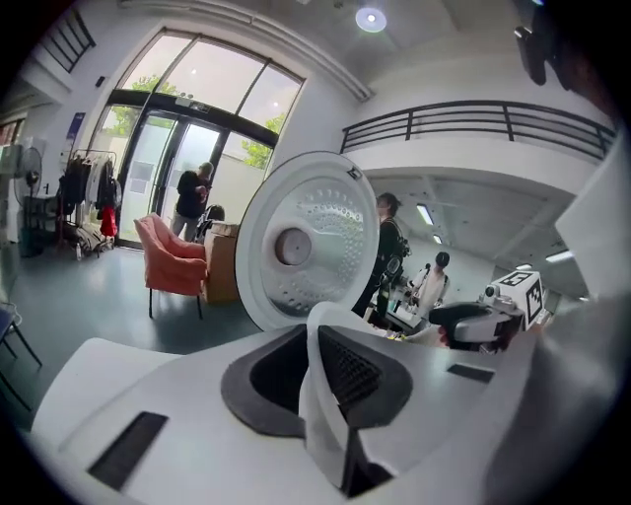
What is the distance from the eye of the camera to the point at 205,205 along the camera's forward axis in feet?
7.055

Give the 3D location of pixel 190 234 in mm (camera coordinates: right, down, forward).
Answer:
(-1704, -281, 1780)

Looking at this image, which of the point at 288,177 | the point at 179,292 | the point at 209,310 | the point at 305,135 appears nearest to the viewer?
the point at 288,177

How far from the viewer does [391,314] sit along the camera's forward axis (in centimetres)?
159.6

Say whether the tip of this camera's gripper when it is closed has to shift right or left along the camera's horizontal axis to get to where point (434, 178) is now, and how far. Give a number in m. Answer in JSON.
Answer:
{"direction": "right", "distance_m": 1.979}

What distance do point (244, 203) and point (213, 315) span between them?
1.993m

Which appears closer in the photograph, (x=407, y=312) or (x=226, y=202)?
(x=407, y=312)

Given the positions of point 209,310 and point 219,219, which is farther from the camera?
point 219,219

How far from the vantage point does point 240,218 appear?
8.448 ft

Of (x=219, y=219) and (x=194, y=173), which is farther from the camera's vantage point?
(x=219, y=219)

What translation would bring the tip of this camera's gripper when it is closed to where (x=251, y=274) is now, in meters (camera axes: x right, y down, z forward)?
(-0.065, -0.033, 0.029)

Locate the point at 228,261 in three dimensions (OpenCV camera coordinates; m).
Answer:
(-0.886, 0.085, 1.486)

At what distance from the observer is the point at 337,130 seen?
2.739 m

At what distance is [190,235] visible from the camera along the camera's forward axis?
1.782 metres

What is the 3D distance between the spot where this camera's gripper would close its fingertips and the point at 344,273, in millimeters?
150

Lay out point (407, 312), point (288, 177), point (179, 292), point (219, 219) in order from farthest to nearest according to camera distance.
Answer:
1. point (219, 219)
2. point (407, 312)
3. point (179, 292)
4. point (288, 177)

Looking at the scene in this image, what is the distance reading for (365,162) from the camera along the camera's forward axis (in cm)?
224.3

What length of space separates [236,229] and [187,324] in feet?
3.402

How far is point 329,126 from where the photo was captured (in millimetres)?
2628

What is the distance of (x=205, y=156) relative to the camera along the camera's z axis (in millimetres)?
1910

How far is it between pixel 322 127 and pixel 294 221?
3546 millimetres

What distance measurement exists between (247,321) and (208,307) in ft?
1.516

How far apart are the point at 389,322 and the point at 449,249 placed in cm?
488.8

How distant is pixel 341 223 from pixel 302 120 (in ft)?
10.816

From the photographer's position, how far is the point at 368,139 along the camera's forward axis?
2.423 metres

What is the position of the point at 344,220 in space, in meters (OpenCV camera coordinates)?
(0.053, -0.053, 0.227)

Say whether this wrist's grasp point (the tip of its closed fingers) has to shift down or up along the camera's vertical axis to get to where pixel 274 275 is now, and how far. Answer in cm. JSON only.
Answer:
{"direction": "up", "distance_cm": 2.8}
